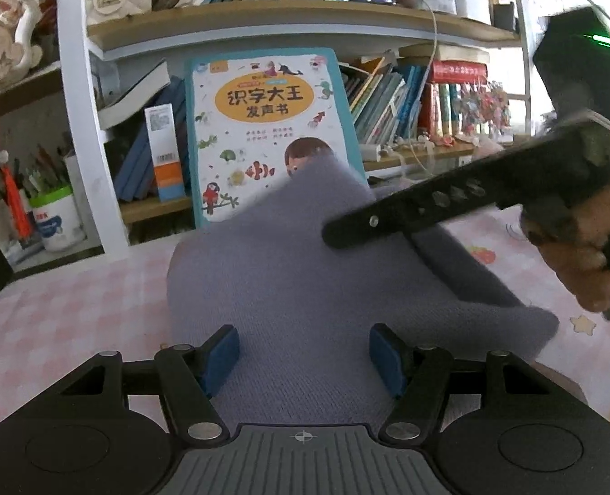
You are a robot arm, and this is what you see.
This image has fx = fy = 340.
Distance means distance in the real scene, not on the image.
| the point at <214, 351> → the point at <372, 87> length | 24.7 in |
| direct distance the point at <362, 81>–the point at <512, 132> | 17.6 in |
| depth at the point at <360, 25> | 22.5 in |
